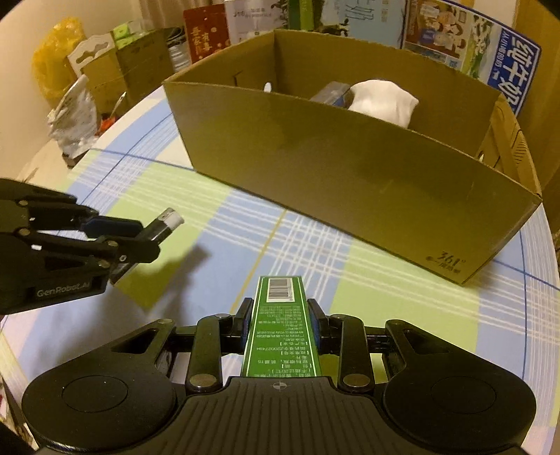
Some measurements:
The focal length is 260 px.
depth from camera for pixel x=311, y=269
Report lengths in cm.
23.3
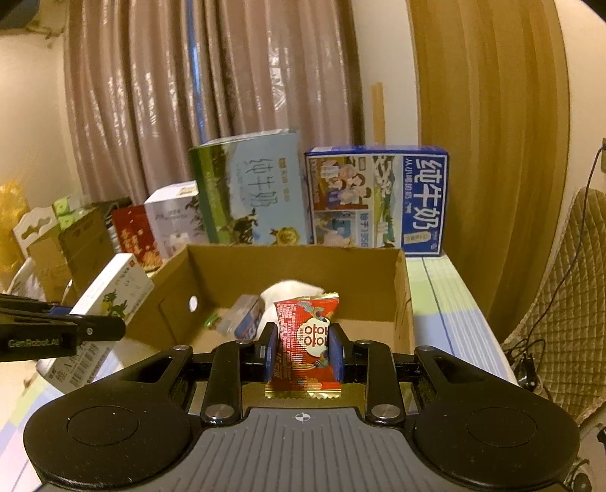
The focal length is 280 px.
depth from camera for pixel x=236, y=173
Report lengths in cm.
49.6
